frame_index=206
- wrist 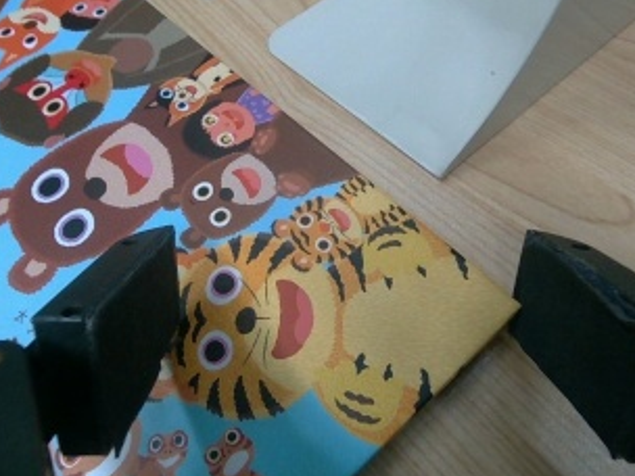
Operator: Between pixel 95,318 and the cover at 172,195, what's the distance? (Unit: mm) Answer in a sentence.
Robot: Measured in 3D, the distance from pixel 95,318 to the cover at 172,195 is 64 mm.
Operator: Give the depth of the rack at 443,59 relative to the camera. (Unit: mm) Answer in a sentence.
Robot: By my estimate, the rack at 443,59 is 146 mm from the camera.
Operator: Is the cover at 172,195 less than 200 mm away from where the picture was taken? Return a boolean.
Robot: True
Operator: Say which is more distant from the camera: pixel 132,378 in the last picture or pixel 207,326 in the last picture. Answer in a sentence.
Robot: Of pixel 132,378 in the last picture and pixel 207,326 in the last picture, the one sitting further away is pixel 207,326 in the last picture.
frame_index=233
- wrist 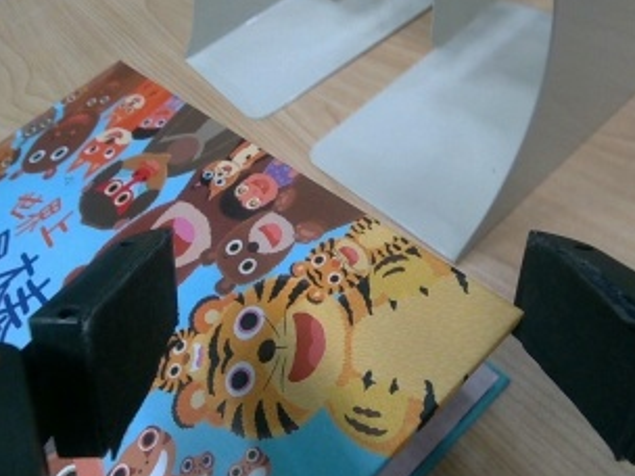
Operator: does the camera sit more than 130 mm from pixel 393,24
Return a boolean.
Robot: True
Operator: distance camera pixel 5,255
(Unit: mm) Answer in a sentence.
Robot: The z-distance from the camera to pixel 5,255 is 192 mm.
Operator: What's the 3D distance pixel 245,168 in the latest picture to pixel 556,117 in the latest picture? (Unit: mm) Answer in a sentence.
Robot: The vector from pixel 245,168 in the latest picture to pixel 556,117 in the latest picture has a length of 115 mm.
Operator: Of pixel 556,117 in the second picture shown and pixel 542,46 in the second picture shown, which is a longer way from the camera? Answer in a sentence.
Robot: In terms of distance to the camera, between pixel 556,117 in the second picture shown and pixel 542,46 in the second picture shown the larger belongs to pixel 542,46 in the second picture shown.
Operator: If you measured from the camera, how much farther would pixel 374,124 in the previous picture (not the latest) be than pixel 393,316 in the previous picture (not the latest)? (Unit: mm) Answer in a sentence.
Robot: From the viewpoint, pixel 374,124 in the previous picture (not the latest) is farther than pixel 393,316 in the previous picture (not the latest) by approximately 38 mm.
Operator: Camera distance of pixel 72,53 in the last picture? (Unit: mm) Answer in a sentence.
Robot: From the lens, pixel 72,53 in the last picture is about 310 mm away.
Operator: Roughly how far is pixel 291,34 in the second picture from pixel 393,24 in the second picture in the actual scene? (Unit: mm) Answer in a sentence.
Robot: The distance separating pixel 291,34 in the second picture and pixel 393,24 in the second picture is roughly 58 mm.
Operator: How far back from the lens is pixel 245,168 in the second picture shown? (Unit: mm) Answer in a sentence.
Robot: The depth of pixel 245,168 in the second picture shown is 190 mm.
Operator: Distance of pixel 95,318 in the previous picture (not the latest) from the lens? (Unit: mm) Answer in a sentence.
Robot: The camera depth at pixel 95,318 in the previous picture (not the latest) is 60 mm.
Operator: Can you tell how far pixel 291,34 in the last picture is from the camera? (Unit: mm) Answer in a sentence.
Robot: From where the picture was taken, pixel 291,34 in the last picture is about 256 mm away.
